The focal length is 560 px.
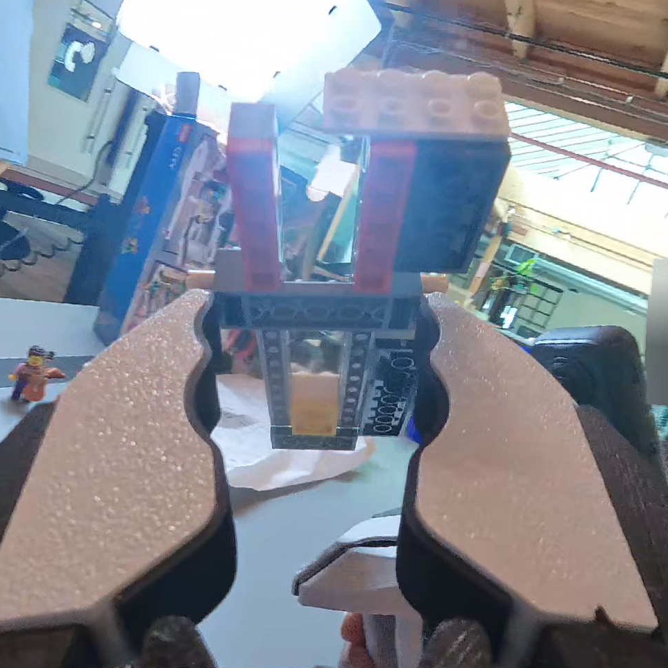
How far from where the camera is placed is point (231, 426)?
54.2 centimetres

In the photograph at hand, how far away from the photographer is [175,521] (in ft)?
0.235

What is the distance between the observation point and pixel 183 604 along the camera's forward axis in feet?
0.230

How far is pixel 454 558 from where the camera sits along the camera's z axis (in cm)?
6.9

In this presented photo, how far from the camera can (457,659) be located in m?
0.058

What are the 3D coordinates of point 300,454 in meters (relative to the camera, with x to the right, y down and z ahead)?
(-0.034, 0.111, 0.506)

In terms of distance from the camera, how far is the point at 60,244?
2.068 metres

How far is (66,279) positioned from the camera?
129.95 inches

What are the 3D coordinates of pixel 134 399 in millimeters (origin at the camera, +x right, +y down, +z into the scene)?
(-34, 11, 92)

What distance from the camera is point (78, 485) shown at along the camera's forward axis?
0.076m

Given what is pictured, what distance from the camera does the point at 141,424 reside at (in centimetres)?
8.7

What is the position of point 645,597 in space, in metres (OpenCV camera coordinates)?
(0.035, 0.030, 0.065)
